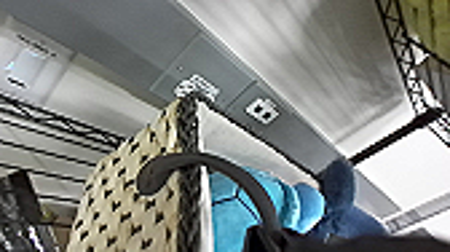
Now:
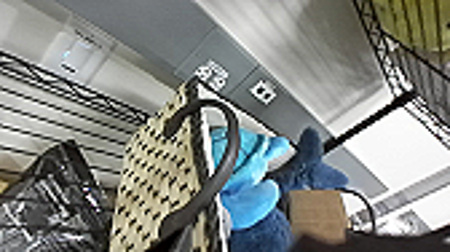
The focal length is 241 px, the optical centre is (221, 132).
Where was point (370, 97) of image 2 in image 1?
[388, 114]
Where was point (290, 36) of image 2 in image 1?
[296, 44]
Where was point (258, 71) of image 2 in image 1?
[256, 86]
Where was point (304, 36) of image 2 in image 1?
[312, 44]
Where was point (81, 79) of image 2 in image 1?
[34, 95]
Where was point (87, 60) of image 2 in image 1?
[39, 72]
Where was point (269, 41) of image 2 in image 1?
[269, 50]
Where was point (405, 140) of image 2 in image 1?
[423, 160]
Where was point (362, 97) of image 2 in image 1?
[379, 114]
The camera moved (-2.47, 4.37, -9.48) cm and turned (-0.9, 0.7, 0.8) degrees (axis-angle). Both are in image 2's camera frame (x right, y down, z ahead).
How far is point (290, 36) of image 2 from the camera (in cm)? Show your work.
Match in image 1: (296, 44)
Lens distortion: small
With the camera's turn undone = (296, 44) rotated by (0.9, -0.7, -0.8) degrees = (292, 39)
Disparity in y = 39 - 36 = 3 px, too small to triangulate
Depth ≈ 52.2 cm
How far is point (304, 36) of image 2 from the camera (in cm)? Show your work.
Match in image 1: (312, 44)
Lens distortion: small
With the camera's turn undone = (312, 44) rotated by (0.9, -0.7, -0.8) degrees = (308, 39)
Disparity in x = 308 - 304 = 4 px, too small to triangulate
Depth ≈ 52.8 cm
